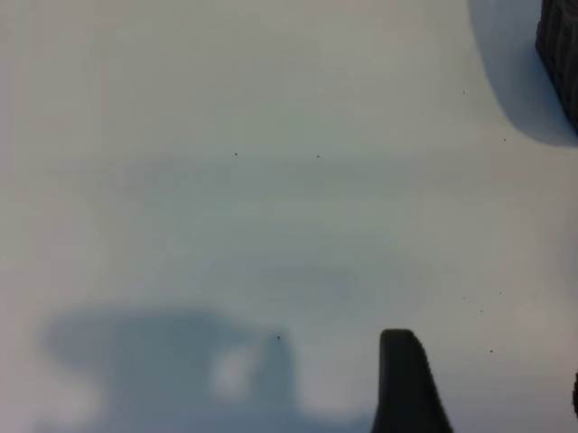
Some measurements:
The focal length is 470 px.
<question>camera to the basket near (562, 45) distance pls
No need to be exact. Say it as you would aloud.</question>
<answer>Thirty-four centimetres.</answer>
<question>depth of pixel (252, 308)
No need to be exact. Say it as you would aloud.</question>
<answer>Twenty-seven centimetres.</answer>
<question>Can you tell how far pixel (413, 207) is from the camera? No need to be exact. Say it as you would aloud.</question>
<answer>Thirty-one centimetres.</answer>
